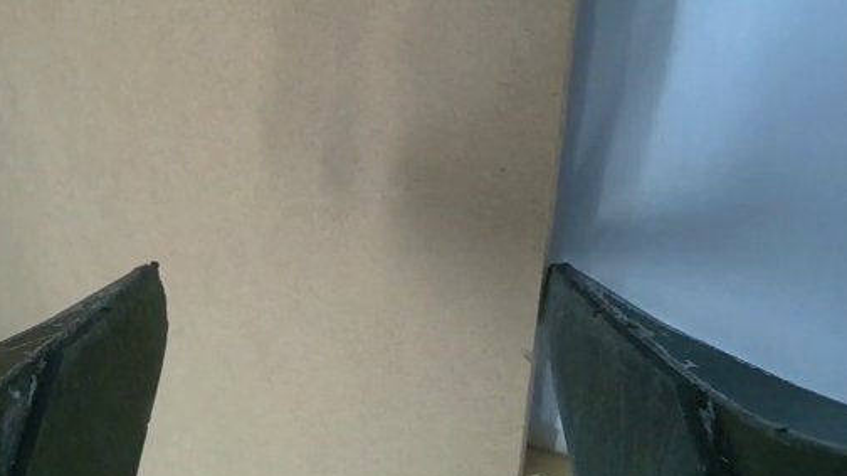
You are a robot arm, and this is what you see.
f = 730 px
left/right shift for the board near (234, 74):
left 4 cm
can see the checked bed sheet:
false
